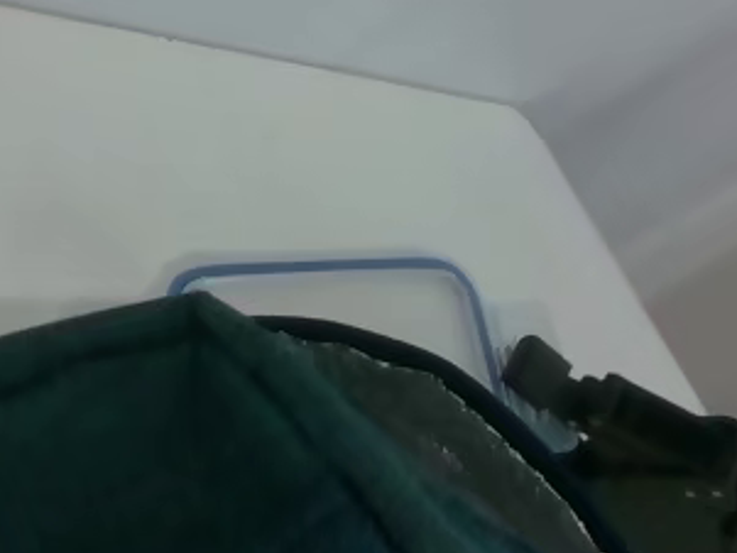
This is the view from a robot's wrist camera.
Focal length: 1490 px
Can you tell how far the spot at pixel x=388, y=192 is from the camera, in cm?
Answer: 75.7 cm.
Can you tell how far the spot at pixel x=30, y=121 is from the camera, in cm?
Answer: 55.0 cm.
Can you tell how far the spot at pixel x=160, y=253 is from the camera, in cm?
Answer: 57.2 cm.
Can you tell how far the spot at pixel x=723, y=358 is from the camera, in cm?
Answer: 156.7 cm.
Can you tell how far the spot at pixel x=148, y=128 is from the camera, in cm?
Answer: 61.2 cm.
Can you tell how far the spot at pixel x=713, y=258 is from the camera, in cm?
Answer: 156.5 cm.
